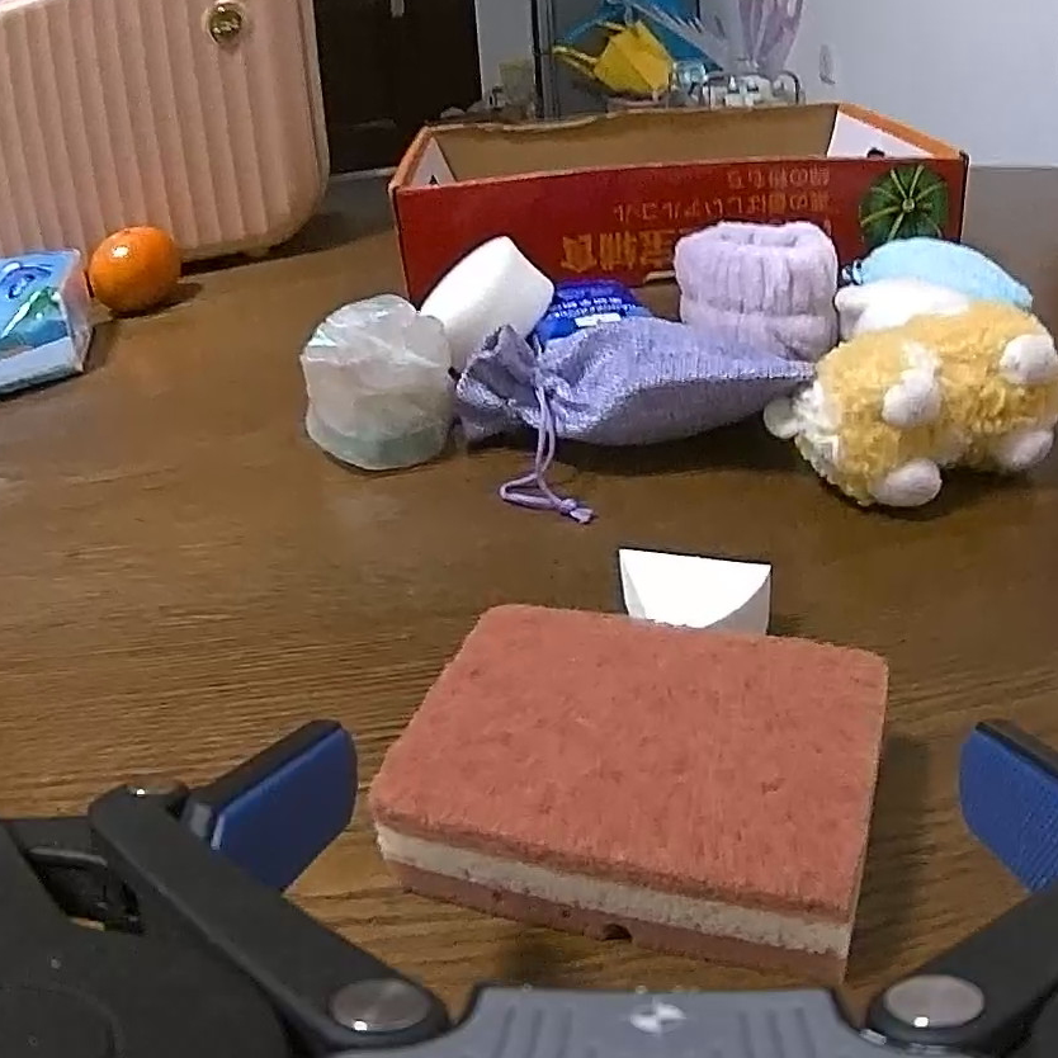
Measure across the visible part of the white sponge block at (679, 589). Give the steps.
Real span ≈ 4.0 cm
Opposite edges: (622, 583), (769, 600)
Span in the image = √((769 − 622)² + (600 − 583)²) = 148 px
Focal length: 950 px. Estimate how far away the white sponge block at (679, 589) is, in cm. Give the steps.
Distance from the camera = focal length × real span / span in the image = 950 × 4.0 / 148 = 25.7 cm
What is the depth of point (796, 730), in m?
0.189
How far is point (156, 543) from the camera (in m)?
0.315
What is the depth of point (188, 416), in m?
0.409
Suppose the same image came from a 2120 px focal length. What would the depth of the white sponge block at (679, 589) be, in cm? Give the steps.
Distance from the camera = focal length × real span / span in the image = 2120 × 4.0 / 148 = 57.3 cm
